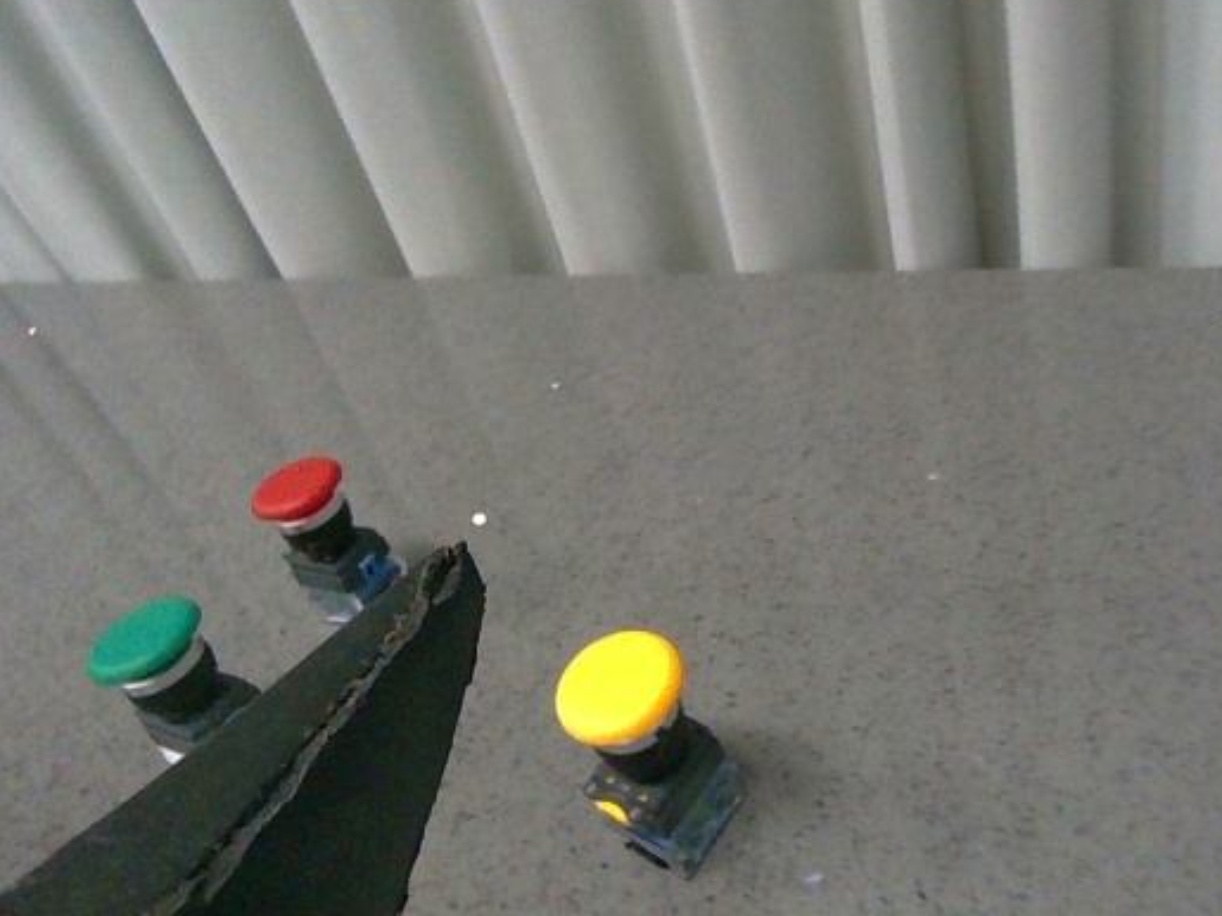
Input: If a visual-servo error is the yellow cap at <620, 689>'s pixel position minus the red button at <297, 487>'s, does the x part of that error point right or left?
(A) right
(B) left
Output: (A) right
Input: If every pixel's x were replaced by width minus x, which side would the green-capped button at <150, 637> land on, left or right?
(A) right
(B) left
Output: (A) right
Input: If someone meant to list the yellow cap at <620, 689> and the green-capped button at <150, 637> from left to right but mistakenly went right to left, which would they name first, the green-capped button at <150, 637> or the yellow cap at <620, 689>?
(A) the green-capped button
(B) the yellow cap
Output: (B) the yellow cap
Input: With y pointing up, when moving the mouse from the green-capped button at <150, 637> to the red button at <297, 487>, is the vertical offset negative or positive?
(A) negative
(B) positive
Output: (B) positive
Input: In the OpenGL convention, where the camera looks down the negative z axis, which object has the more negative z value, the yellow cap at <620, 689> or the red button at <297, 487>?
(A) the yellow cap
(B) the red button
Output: (B) the red button
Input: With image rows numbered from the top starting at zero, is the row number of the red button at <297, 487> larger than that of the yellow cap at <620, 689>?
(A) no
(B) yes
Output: (A) no
